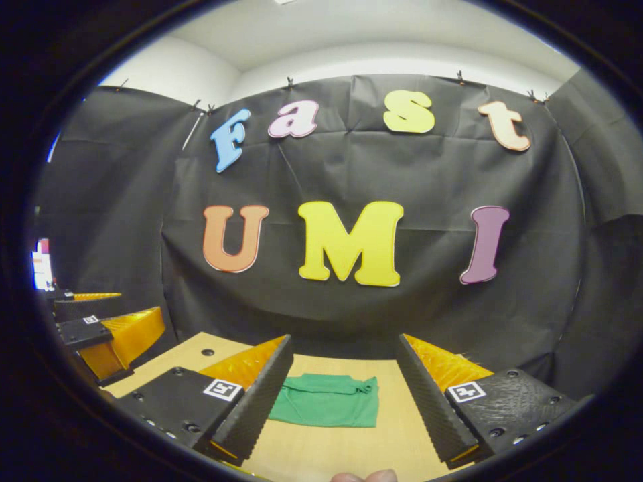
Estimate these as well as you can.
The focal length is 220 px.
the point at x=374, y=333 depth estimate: 70.0 centimeters
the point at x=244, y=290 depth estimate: 79.9 centimeters
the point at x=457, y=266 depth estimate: 59.7 centimeters
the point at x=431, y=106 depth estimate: 62.6 centimeters
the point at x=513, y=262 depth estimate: 52.6 centimeters
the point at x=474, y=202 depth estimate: 57.7 centimeters
